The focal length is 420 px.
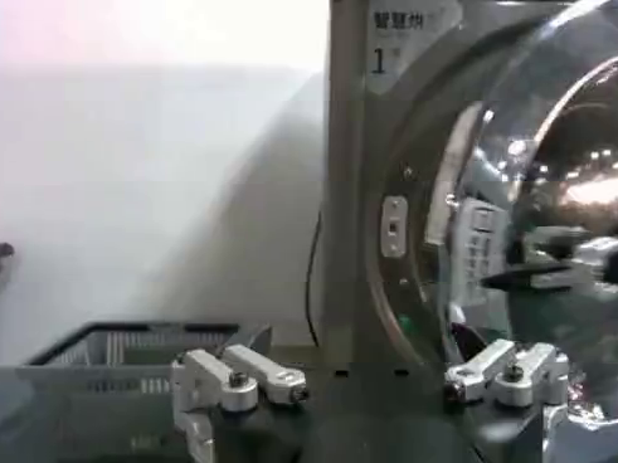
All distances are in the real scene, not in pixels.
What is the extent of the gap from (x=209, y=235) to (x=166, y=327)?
323mm

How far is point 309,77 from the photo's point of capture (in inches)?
51.50

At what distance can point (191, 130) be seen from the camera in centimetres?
134.9

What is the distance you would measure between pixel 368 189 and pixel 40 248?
1270 millimetres

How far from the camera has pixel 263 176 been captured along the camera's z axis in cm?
136.2

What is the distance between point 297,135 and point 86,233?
2.473 ft

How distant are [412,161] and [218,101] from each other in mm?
928

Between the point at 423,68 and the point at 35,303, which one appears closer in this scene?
the point at 423,68

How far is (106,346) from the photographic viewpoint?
121.2 centimetres

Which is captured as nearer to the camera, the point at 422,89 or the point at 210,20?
the point at 422,89

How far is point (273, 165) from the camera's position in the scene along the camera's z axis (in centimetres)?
135.6

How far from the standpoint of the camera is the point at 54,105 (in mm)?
1353

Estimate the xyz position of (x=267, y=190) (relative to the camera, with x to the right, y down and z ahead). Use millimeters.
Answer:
(-131, -132, 1369)

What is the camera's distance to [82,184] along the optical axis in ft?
4.546

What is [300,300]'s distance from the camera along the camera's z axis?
4.654 ft

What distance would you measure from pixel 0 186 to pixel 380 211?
1346 mm

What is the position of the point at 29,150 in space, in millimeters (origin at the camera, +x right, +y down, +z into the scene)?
(-866, -252, 1376)

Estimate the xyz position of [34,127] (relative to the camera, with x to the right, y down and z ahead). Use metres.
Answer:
(-0.844, -0.321, 1.365)

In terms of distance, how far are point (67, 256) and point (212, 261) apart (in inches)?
18.31

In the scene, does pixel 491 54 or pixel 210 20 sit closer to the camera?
pixel 491 54

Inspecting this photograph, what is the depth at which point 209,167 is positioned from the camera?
1365 millimetres
